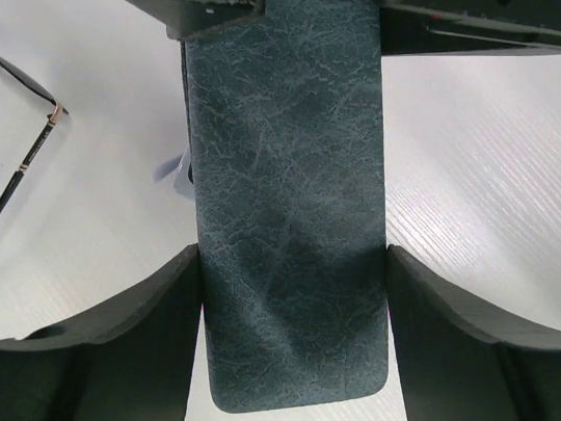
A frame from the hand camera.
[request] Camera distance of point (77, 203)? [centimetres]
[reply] 30.5 cm
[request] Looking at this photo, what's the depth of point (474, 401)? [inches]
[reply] 2.8 in
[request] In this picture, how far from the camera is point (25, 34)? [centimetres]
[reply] 33.0 cm
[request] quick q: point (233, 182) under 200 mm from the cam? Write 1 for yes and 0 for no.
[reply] 1
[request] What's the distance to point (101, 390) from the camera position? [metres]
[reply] 0.068 m
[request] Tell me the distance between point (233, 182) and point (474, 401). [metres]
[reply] 0.088 m
